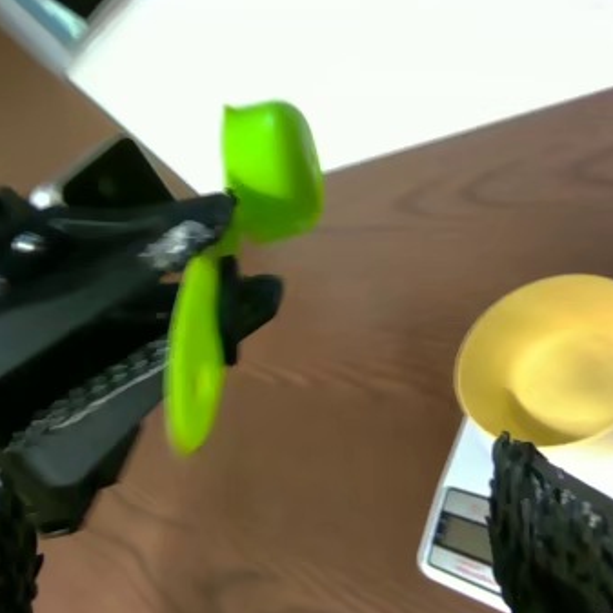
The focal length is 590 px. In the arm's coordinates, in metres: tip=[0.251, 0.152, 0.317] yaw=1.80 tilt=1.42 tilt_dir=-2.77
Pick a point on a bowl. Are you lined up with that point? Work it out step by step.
Bowl: pixel (562, 364)
Spot straight below the gripper: below the picture
Error right in the picture ≈ 0.042 m
Error up in the picture ≈ 0.236 m
Picture right, in the arm's axes = (cos(yaw), sin(yaw)) = (cos(1.80), sin(1.80)) = (-0.227, 0.974)
Picture up, in the arm's axes = (-sin(yaw), cos(yaw)) = (-0.974, -0.227)
Move = error right × picture right + error up × picture up = 0.042 × (-0.227, 0.974) + 0.236 × (-0.974, -0.227) = (-0.239, -0.013) m
Target = tip + move = (0.251, 0.152) + (-0.239, -0.013) = (0.012, 0.139) m
Length of the move = √((-0.239)² + (-0.013)²) = 0.239 m
Lined up (within 0.02 m)? 0.239 ≥ 0.02, so no
